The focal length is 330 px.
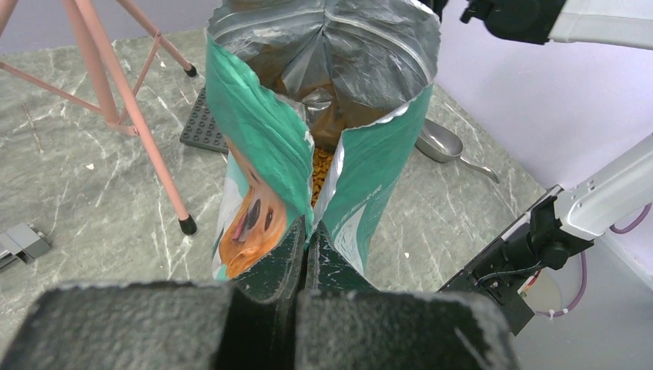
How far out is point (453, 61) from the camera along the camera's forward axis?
0.85 m

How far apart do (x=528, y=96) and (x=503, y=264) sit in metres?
0.41

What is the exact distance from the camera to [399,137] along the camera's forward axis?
0.501ft

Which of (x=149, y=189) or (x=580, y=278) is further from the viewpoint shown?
(x=580, y=278)

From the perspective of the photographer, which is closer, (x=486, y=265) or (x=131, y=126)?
(x=131, y=126)

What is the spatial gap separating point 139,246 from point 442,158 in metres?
0.56

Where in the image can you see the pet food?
[320, 171]

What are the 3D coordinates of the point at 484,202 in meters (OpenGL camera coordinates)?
(0.324, -0.031, -0.673)

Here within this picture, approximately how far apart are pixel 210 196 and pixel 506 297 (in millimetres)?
509

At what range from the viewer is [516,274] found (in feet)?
1.87

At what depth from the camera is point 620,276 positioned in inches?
26.07

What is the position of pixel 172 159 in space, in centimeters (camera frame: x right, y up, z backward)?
(-24.2, 4.3, -52.4)

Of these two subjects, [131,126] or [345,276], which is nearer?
[345,276]

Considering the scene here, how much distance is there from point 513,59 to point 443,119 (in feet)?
0.64

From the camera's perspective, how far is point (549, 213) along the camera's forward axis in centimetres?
50.7

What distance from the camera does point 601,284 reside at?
0.63m

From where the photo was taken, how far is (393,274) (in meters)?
0.53

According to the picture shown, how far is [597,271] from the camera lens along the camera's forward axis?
25.64 inches
